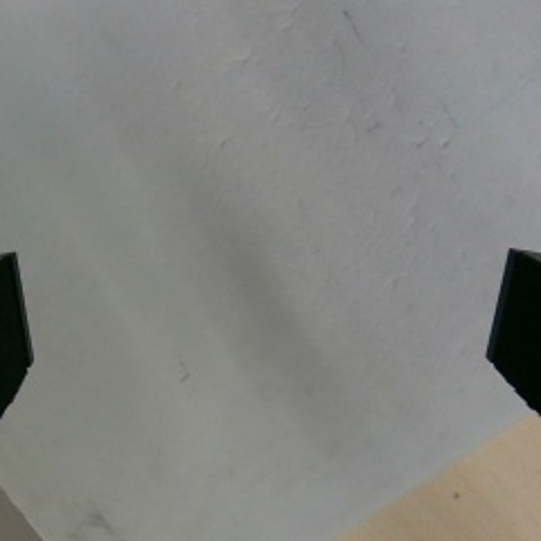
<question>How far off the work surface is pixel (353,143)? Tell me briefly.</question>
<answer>Its height is 0.000 m.</answer>
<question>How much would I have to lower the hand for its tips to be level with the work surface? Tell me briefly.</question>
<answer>The drop is 0.092 m.</answer>
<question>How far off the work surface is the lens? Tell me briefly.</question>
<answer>The camera is at 0.202 m.</answer>
